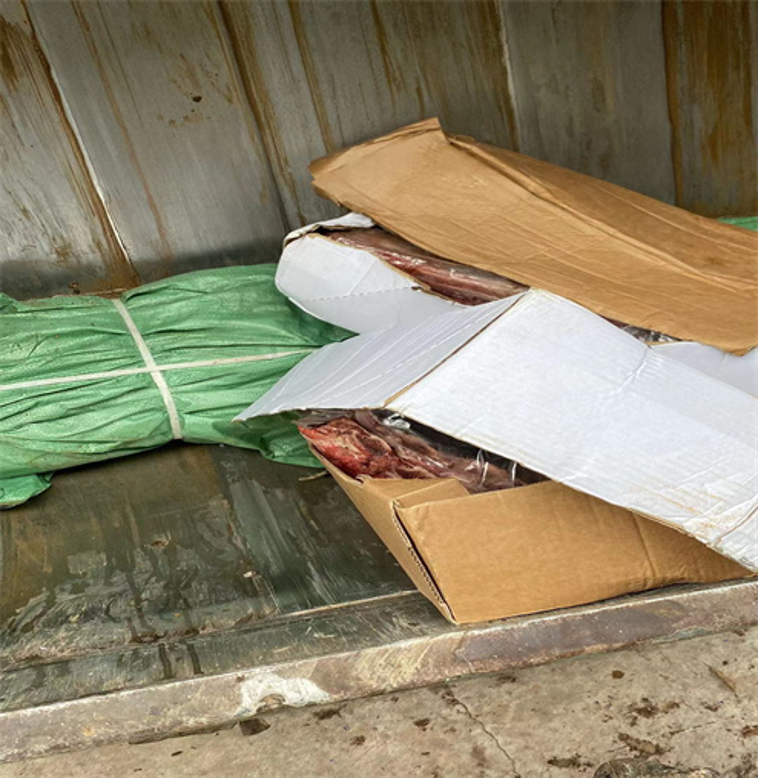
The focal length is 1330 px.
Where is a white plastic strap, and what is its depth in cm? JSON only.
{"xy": [152, 369], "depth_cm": 194.1}
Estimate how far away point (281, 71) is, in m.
2.193
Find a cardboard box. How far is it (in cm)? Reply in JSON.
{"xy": [525, 547], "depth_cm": 151.9}
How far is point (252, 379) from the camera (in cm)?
198.5
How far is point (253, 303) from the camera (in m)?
2.035
